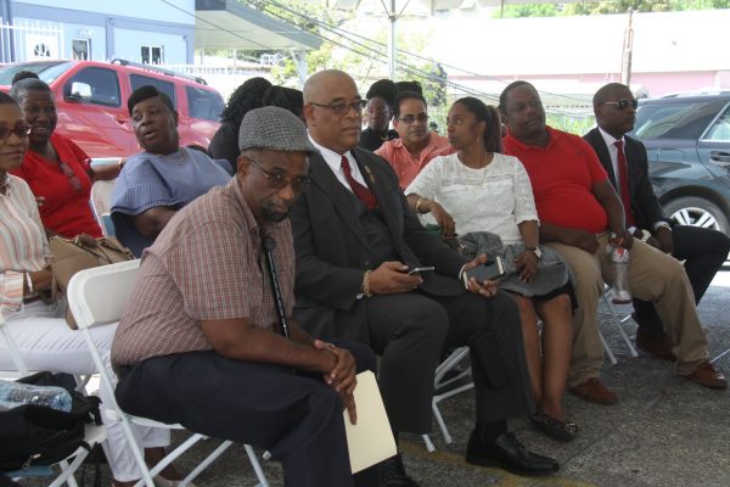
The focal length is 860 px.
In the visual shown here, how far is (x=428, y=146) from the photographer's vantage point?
18.2 ft

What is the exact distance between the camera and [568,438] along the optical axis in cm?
394

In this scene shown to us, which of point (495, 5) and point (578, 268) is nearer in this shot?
point (578, 268)

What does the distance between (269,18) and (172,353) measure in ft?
60.3

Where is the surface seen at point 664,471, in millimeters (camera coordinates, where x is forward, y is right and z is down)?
(3660, 1283, 976)

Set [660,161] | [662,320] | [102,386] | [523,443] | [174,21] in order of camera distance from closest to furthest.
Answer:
[102,386], [523,443], [662,320], [660,161], [174,21]

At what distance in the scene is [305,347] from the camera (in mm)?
2668

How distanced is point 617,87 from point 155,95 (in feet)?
9.59

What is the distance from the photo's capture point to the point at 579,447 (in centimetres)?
390

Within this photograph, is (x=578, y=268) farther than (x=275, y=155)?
Yes

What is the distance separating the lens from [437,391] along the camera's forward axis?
4.59 meters

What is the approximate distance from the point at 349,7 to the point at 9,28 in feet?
22.0

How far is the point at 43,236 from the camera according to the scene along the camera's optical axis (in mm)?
3672

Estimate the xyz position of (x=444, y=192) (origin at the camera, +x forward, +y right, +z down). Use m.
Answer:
(4.38, 0.41, -0.26)

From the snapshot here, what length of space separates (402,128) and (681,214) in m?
4.78

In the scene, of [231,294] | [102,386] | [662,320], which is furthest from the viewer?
[662,320]

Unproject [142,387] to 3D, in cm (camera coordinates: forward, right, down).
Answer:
(262, -68, 44)

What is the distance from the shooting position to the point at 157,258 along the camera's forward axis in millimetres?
2633

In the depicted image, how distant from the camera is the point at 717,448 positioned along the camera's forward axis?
390 centimetres

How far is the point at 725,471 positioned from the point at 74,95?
9.71 meters

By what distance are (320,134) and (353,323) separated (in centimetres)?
84

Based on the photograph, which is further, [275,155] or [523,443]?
[523,443]

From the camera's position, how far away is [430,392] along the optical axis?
10.8ft
